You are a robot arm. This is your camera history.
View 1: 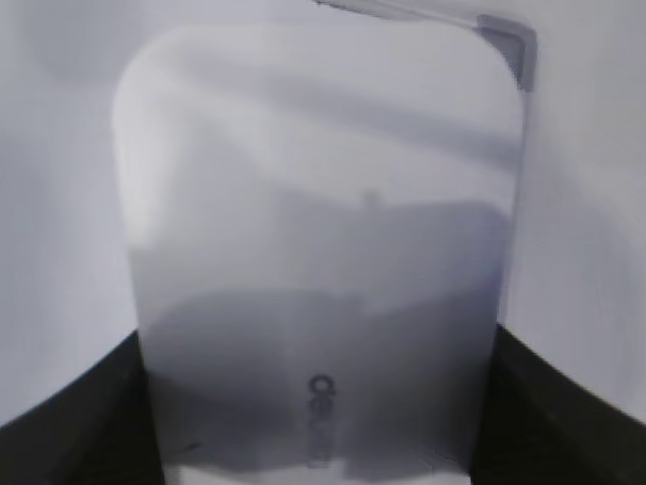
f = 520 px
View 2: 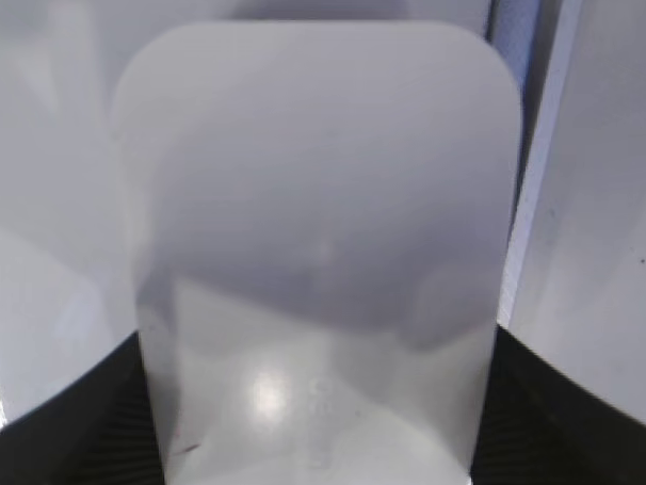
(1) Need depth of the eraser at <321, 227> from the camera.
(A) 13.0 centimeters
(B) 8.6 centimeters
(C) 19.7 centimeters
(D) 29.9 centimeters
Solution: B
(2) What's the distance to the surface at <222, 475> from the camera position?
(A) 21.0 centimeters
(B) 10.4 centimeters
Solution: B
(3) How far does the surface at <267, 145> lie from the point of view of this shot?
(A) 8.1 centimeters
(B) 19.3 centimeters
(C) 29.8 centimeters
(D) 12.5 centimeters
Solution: A
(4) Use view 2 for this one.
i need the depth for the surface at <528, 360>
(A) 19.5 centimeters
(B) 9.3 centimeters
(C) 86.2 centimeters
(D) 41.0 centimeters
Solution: B
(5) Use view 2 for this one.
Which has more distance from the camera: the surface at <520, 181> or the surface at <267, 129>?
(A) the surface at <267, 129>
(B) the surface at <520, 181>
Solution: B
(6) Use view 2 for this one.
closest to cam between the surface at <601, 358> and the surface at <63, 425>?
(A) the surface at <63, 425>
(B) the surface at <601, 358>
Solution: A
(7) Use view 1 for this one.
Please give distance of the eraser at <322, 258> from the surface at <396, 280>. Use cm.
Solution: 1.3 centimeters
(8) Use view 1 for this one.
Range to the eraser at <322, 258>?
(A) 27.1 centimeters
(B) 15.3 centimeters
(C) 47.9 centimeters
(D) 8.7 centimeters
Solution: D
